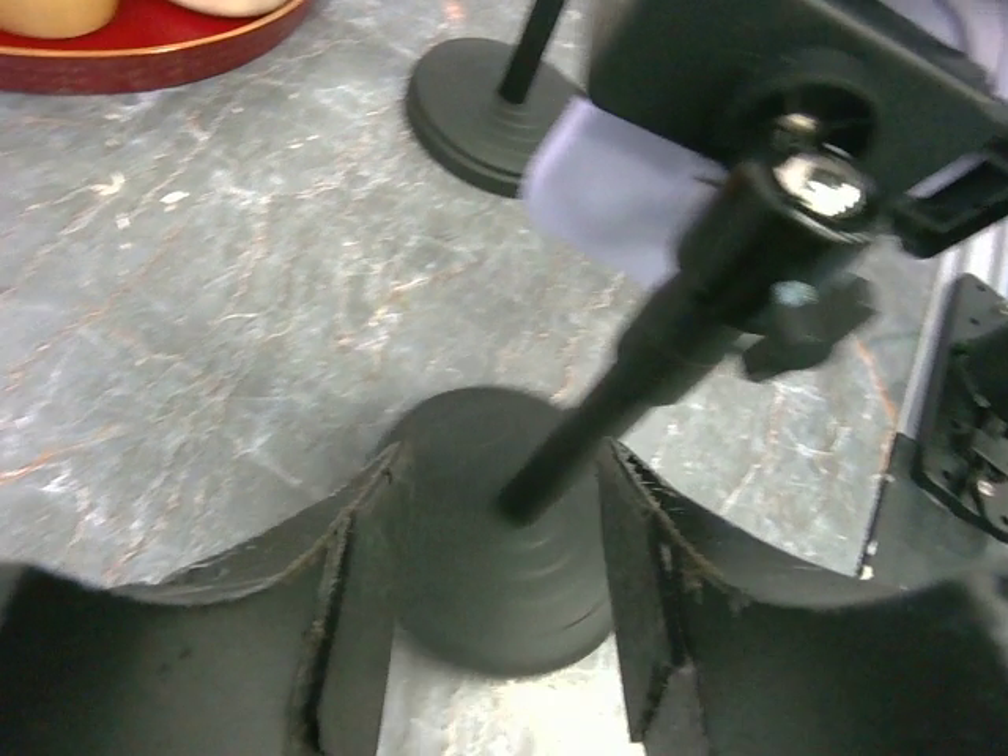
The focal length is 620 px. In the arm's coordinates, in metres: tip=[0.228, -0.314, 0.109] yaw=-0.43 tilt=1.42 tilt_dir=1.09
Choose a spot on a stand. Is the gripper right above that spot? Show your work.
Stand: at (484, 98)
Going straight down, the gripper lands at: (436, 550)
Offset right in the image: about 0.009 m
Offset up in the image: about 0.241 m
Image right, in the arm's axes = (cos(yaw), sin(yaw)) = (cos(-0.43), sin(-0.43)) = (0.909, -0.417)
Image up, in the arm's axes = (-sin(yaw), cos(yaw)) = (0.417, 0.909)
Move = offset right * image right + offset up * image up = 0.009 * (0.909, -0.417) + 0.241 * (0.417, 0.909) = (0.109, 0.215) m
Goal = tip + move = (0.228, -0.314) + (0.109, 0.215) = (0.337, -0.099) m
Distance to move = sqrt(0.109^2 + 0.215^2) = 0.241 m
Lined up (within 0.02 m)? 0.241 >= 0.02, so no
